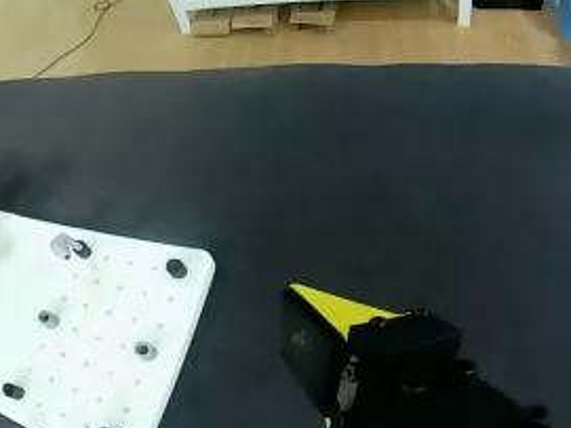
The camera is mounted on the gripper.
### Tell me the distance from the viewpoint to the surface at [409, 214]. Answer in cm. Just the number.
30.7

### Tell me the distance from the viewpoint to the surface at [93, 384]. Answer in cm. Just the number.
25.8

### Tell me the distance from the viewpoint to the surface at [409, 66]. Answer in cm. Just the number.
38.0

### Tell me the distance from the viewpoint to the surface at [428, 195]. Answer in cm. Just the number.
31.2

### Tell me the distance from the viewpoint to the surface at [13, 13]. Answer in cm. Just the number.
218.0

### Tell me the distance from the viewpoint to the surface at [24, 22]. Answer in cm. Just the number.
207.6

